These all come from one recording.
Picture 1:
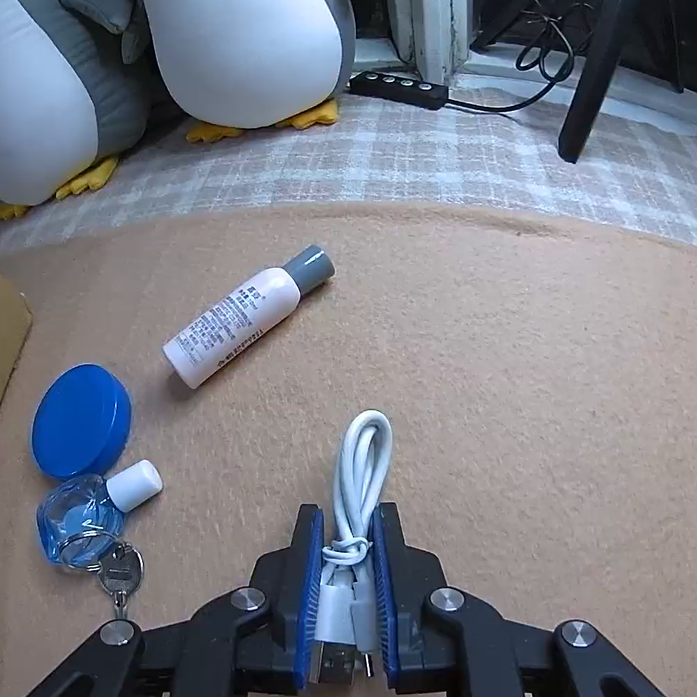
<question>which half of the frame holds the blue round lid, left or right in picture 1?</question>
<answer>Left.</answer>
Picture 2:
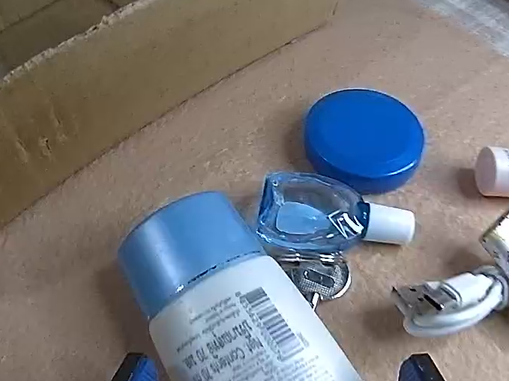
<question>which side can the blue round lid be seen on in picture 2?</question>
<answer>Right.</answer>
